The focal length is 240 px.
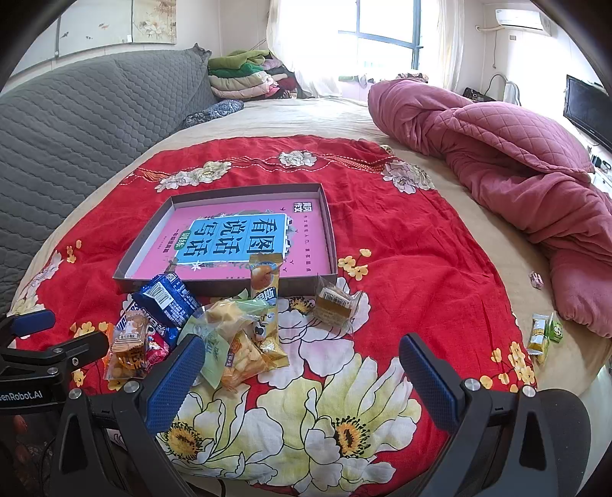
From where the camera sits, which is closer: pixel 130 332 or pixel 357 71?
pixel 130 332

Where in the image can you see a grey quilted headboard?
(76,126)

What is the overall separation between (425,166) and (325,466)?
724mm

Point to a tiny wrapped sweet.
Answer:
(535, 279)

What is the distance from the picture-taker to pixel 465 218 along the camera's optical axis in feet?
1.305

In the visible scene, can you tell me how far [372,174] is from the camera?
0.483 metres

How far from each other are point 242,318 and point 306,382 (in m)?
0.079

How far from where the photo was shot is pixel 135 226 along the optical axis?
37.1 centimetres

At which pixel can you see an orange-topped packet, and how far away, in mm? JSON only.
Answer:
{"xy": [264, 277], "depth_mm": 220}

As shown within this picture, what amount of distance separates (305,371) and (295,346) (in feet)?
0.095

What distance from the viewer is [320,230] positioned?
0.348 meters

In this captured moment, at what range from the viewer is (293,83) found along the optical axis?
188.0 cm

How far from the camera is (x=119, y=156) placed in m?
0.661

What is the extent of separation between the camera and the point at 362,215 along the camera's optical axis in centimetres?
37.0

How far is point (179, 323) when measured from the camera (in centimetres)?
20.9

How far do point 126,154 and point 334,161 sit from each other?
34.63 inches

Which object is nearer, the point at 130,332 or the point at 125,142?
the point at 130,332

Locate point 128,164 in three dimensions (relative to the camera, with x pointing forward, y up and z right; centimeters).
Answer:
(72.2, 43.9, -74.4)

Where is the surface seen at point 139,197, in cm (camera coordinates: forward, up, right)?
(46.0, 17.3, -40.5)

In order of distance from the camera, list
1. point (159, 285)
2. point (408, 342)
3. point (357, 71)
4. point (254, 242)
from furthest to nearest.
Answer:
point (357, 71), point (254, 242), point (159, 285), point (408, 342)

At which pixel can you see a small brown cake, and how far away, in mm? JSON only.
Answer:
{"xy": [334, 302], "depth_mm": 221}

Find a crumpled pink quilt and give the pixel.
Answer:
[516,168]
